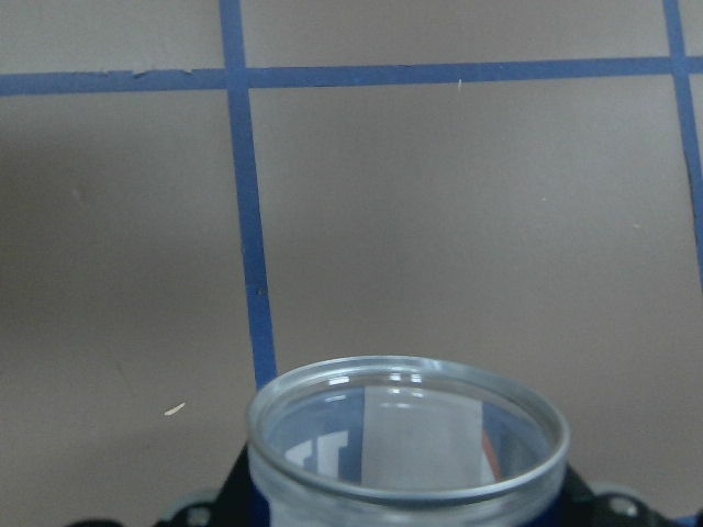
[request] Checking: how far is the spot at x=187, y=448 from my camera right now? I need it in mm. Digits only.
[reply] 225
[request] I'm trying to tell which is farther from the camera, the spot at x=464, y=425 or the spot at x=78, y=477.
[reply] spot at x=78, y=477
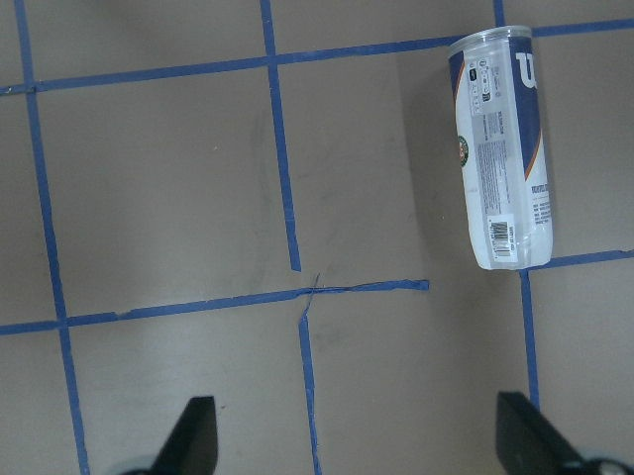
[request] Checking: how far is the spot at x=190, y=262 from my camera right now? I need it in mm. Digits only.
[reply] 471
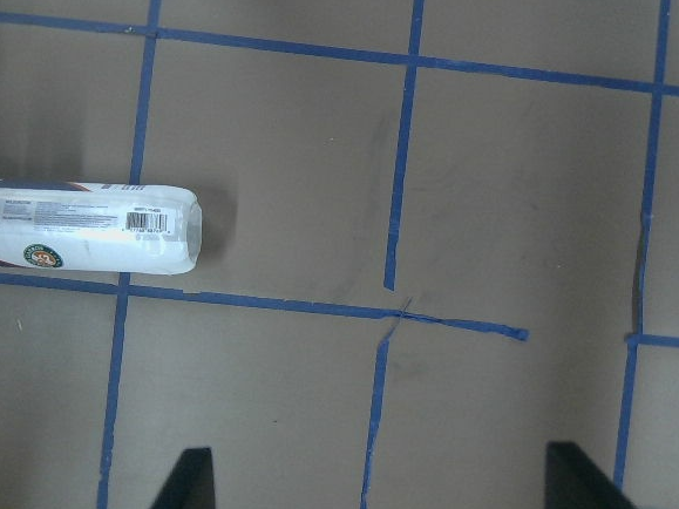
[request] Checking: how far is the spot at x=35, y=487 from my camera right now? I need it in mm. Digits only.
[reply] 494
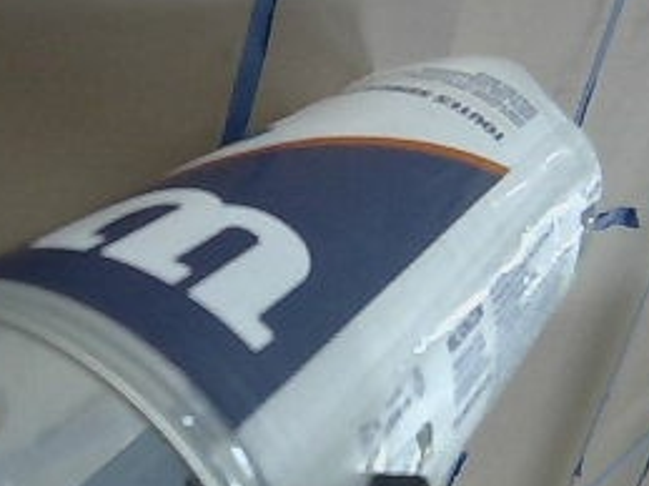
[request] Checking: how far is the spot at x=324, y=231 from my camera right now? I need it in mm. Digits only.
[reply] 182
